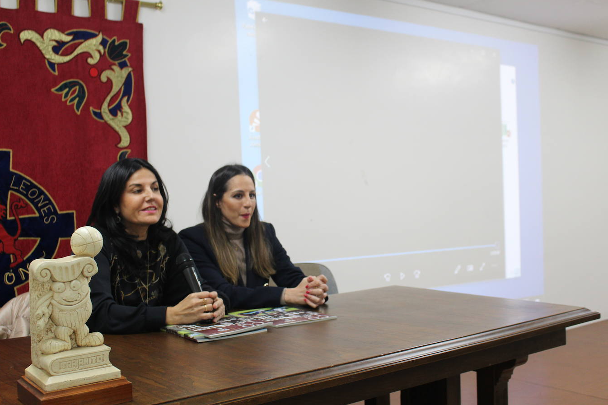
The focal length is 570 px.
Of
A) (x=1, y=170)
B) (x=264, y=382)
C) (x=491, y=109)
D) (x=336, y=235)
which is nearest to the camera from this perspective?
(x=264, y=382)

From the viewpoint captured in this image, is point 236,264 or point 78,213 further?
point 78,213

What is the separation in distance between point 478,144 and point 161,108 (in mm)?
2623

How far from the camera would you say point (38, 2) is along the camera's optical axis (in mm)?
2805

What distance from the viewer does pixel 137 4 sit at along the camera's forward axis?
304cm

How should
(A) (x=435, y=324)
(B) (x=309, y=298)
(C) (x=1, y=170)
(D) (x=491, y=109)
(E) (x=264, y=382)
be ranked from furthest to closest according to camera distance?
1. (D) (x=491, y=109)
2. (C) (x=1, y=170)
3. (B) (x=309, y=298)
4. (A) (x=435, y=324)
5. (E) (x=264, y=382)

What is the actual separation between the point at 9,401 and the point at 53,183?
5.98 feet

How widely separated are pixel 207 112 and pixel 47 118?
2.90 feet

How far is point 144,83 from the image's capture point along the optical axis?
312 cm

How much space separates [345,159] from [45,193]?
1919 millimetres

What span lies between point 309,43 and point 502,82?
1.95 metres

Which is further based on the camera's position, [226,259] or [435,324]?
[226,259]

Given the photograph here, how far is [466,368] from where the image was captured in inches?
64.2

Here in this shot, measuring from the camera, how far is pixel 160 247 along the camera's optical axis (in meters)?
2.05

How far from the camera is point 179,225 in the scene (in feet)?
10.6

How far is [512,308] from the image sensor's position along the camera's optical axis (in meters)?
2.05

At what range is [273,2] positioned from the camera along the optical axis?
359 cm

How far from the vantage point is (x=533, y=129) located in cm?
501

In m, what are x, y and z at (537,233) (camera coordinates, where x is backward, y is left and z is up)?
(-5.06, -2.07, -0.28)

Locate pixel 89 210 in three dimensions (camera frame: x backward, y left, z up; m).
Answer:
(-2.90, 1.09, -0.04)

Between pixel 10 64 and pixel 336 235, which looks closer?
pixel 10 64

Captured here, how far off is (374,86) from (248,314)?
7.97 feet

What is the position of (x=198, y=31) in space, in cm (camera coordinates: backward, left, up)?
(-331, 61, 99)
